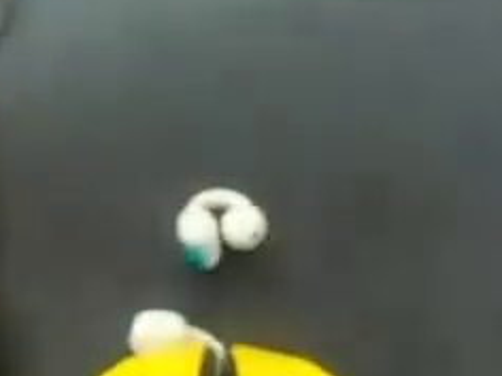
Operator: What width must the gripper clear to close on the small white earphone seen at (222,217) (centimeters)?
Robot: Close to 2.6 centimeters.
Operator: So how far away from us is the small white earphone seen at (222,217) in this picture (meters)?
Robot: Roughly 0.148 meters.
